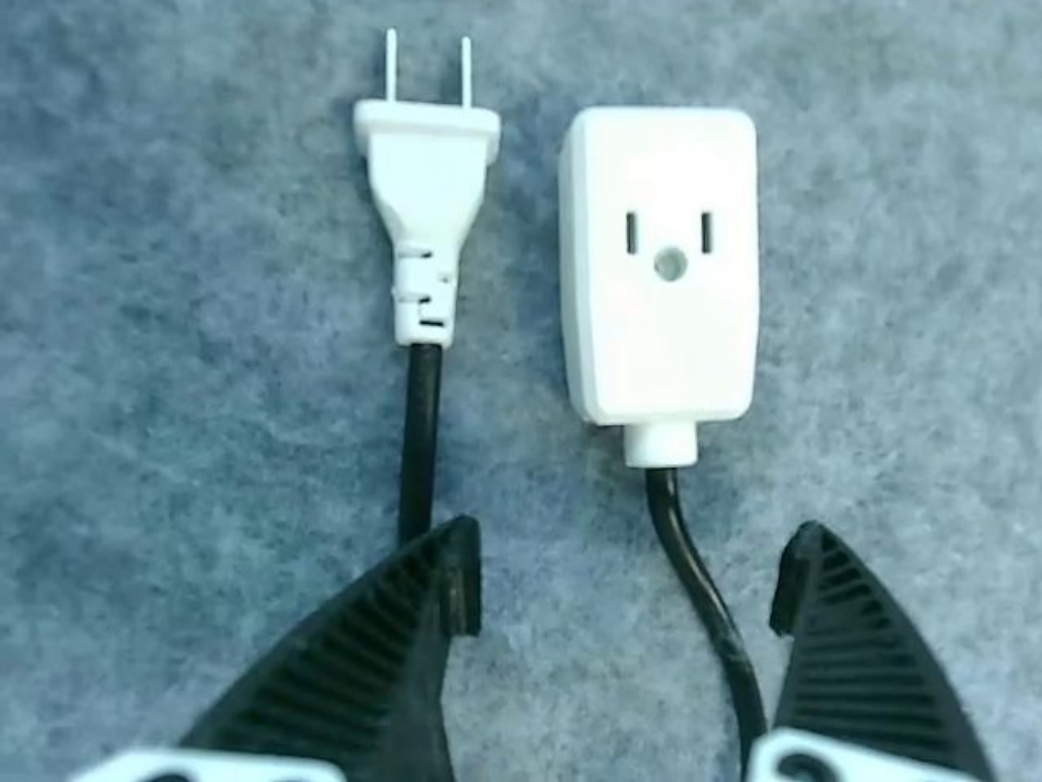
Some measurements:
- how wide would u say the plug seen at (660, 245) is
- 30 millimeters
- How long is the plug seen at (660, 245), as best you can tell?
- 55 millimeters
- What's the depth to the plug seen at (660, 245)?
- 112 millimeters
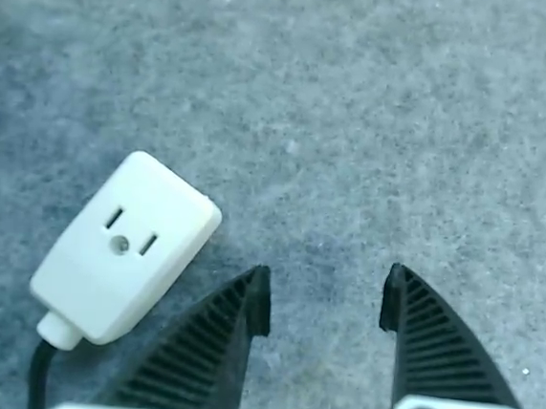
- What's the depth to the plug seen at (119, 256)?
- 118 millimeters
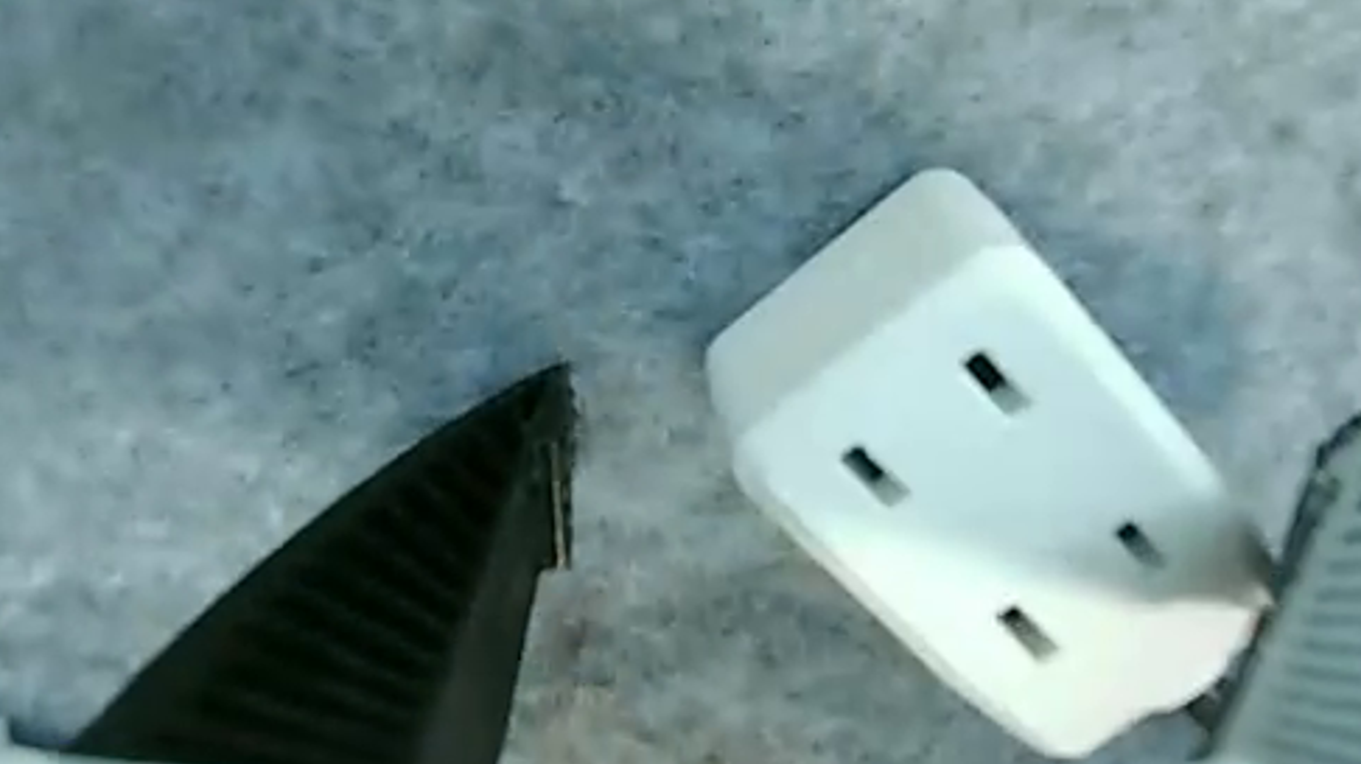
- What's the depth to the white plug seen at (936, 418)?
- 117 millimeters
